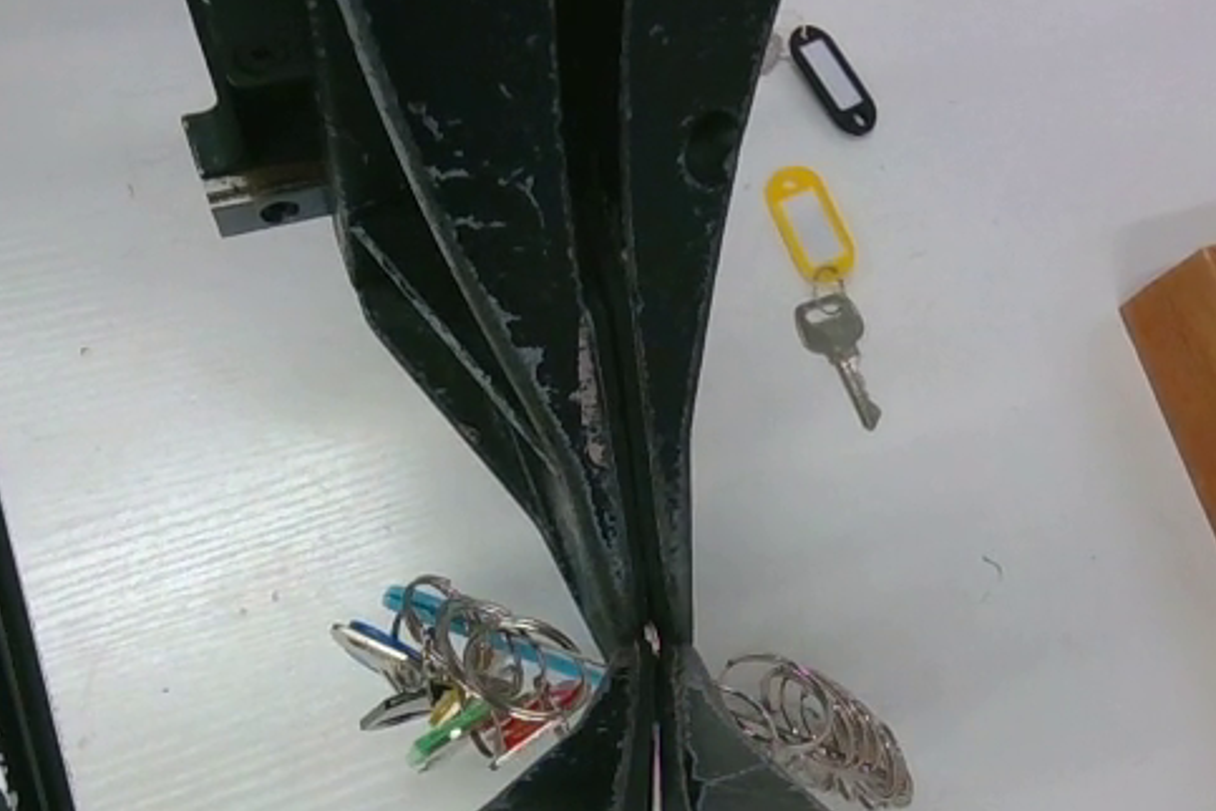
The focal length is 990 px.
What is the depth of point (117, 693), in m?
0.292
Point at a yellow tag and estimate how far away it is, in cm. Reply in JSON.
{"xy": [804, 210], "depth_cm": 36.8}
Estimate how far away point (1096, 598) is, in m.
0.359
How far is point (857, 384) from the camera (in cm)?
35.9
